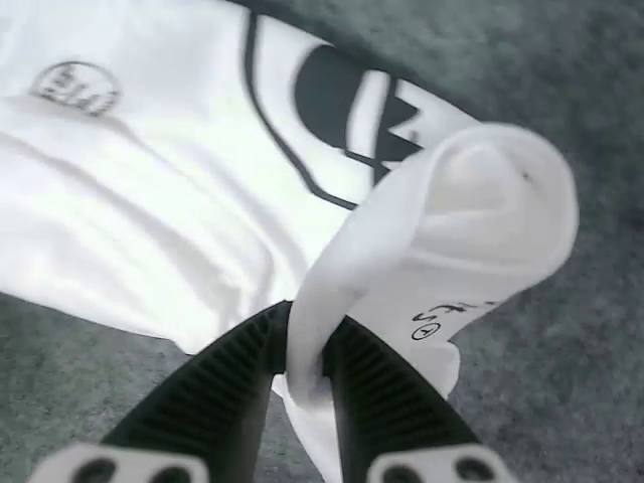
Estimate, in the real 3D scene, the distance from pixel <503, 57> to pixel <77, 134>. (in cm) A rough figure will do. Return JSON. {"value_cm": 16}
Compute the norm of the vector from pixel <134, 65> to pixel <531, 404>. (in cm) A rough figure will do. Return JSON. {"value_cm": 22}
Tell me how far into the scene pixel <531, 404> sits, measured from the camera. (in cm) A rough figure will do. Return JSON. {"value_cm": 21}
